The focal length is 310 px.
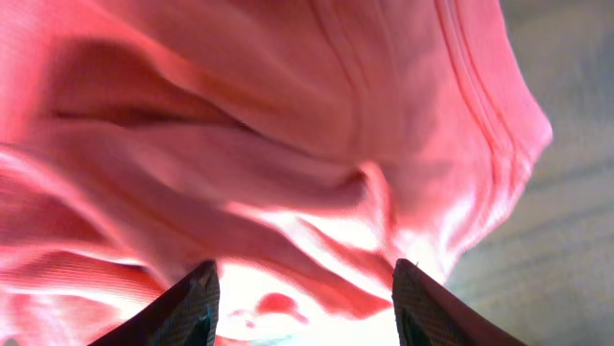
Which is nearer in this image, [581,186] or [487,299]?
[581,186]

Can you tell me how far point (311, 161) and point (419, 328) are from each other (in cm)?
6.6

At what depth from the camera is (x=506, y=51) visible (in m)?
0.114

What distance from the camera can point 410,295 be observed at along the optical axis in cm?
8.1

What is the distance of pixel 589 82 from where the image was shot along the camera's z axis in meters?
0.120

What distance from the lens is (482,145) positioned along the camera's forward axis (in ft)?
0.421

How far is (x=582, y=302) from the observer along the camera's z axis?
6.00 inches

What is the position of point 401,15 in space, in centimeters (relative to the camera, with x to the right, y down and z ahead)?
(3.4, -5.4, 10.7)

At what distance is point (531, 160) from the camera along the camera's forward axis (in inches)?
5.05

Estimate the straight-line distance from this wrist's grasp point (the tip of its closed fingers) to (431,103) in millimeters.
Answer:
82

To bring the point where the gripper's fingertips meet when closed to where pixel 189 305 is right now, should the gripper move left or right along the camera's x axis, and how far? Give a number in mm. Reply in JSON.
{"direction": "left", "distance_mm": 26}

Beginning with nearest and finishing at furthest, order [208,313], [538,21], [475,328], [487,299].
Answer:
[475,328], [208,313], [538,21], [487,299]

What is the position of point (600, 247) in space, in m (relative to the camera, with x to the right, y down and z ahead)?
(0.136, 0.035, 0.142)

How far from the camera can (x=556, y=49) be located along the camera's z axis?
11.6 centimetres

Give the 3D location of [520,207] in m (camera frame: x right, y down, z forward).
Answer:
(0.096, 0.016, 0.137)

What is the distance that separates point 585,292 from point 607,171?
6.3 cm

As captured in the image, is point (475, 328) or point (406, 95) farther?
point (406, 95)

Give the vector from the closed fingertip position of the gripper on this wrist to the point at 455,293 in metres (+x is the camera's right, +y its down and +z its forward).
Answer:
(0.075, 0.025, 0.058)

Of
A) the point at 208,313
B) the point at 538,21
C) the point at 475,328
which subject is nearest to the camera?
the point at 475,328

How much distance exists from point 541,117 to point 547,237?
0.058 m

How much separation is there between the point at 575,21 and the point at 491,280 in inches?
4.49

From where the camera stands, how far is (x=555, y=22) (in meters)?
0.113

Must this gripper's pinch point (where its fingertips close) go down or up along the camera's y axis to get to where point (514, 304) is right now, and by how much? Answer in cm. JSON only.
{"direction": "down", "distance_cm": 3.1}

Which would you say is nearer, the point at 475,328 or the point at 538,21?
the point at 475,328

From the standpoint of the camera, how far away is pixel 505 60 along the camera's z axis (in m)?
0.115

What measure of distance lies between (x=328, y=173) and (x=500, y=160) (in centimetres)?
7.4

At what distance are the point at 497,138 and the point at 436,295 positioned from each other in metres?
0.086
